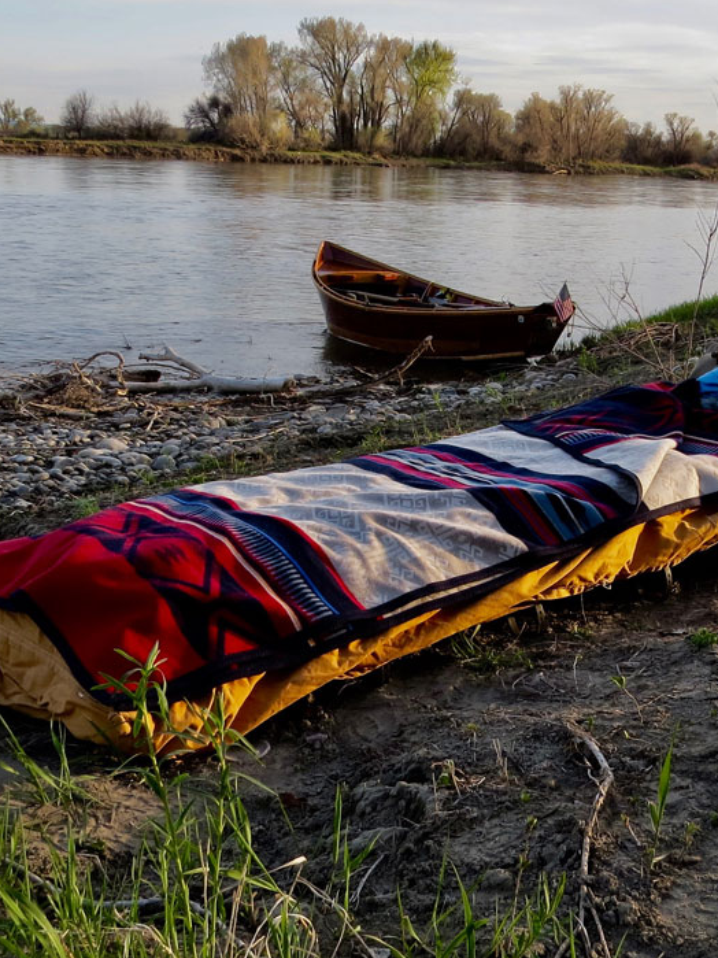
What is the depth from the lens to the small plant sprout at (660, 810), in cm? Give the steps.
Opposite edges: (670, 746), (647, 872)
Physical size parallel to the image plane ~ 26.6 cm
Size in the image = sqrt((670 - 647)**2 + (872 - 746)**2) = 128 px
Focal length ~ 1040 px
Depth = focal length * physical size / size in the image = 1040 * 26.6 / 128 = 216.1 cm
